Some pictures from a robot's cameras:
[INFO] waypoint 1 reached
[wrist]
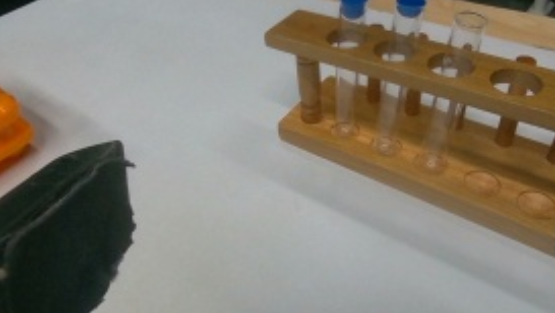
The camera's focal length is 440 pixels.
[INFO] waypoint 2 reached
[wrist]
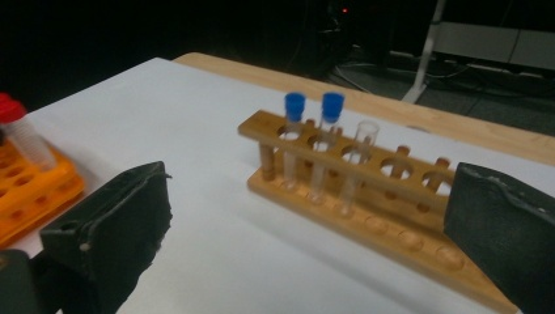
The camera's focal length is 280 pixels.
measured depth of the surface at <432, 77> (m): 1.75
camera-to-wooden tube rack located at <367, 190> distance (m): 0.28
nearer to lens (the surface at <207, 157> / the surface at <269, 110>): surface at <207, 157>
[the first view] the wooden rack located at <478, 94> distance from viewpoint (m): 0.19
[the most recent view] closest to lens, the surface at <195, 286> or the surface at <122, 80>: surface at <195, 286>
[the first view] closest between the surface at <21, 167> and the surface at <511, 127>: surface at <511, 127>
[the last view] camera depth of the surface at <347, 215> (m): 0.26
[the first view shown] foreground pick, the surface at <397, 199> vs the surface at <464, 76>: surface at <464, 76>
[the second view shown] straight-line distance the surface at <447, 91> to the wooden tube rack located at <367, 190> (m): 1.66
